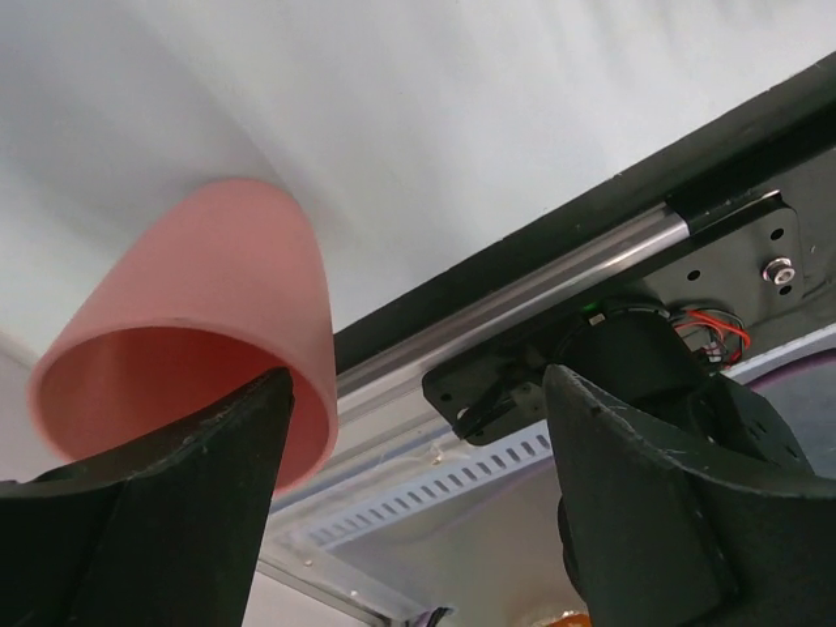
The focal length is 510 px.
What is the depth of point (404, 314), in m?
0.265
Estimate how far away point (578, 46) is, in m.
0.183
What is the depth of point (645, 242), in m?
0.244
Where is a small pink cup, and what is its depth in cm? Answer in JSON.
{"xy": [216, 299], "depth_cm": 12.2}
